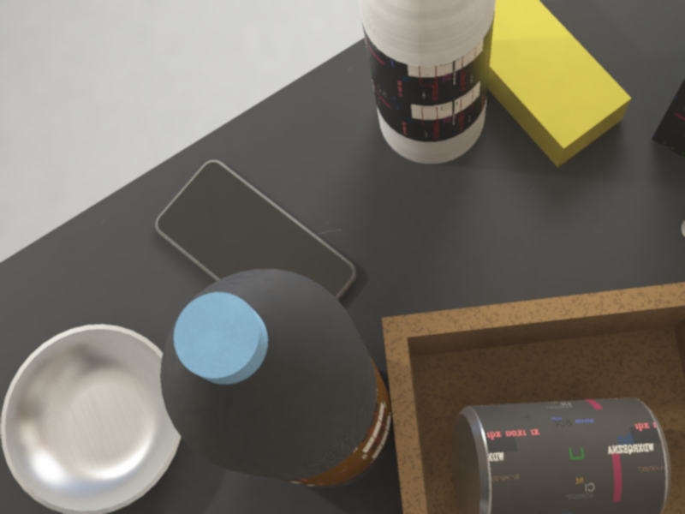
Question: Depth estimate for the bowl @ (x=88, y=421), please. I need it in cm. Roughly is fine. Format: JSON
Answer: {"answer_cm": 63}

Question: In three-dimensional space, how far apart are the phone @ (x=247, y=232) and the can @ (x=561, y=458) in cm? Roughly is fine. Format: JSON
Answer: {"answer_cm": 27}

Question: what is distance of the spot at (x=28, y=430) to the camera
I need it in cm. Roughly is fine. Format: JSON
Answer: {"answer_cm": 62}

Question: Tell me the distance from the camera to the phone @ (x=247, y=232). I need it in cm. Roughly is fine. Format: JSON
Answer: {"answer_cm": 65}

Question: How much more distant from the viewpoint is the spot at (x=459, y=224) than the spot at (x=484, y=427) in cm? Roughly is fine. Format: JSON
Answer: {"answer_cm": 13}

